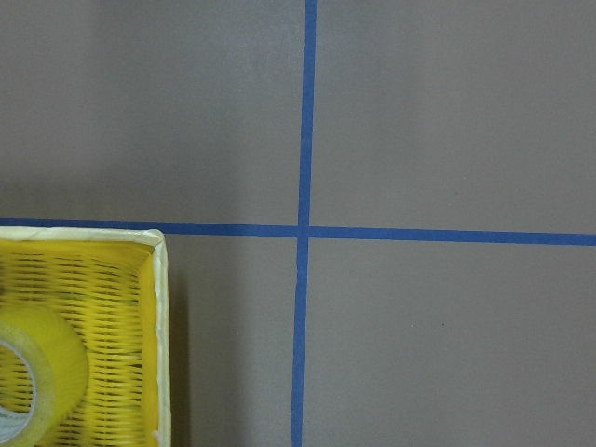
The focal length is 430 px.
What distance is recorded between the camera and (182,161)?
380 mm

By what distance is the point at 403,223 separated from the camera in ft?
1.26

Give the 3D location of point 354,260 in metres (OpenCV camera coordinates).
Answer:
(0.050, 0.034, 0.384)

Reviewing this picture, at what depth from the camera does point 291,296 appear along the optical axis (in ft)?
1.25

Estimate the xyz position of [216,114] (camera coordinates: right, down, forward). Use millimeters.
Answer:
(-72, -96, 381)

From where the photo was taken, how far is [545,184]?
1.270 ft

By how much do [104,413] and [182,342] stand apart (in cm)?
8.8

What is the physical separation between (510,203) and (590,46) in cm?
16.1

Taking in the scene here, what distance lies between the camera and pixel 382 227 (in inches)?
15.13

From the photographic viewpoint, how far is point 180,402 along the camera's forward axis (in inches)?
14.94

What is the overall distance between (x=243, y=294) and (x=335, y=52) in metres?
0.23

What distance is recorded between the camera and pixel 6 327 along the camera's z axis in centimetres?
32.2

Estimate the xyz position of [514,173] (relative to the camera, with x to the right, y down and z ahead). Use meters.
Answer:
(0.195, -0.044, 0.387)

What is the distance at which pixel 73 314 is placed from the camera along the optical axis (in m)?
0.37

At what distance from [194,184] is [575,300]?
0.36 metres

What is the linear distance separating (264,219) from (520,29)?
0.941ft

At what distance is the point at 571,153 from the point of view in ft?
1.27

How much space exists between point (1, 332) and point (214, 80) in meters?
0.26
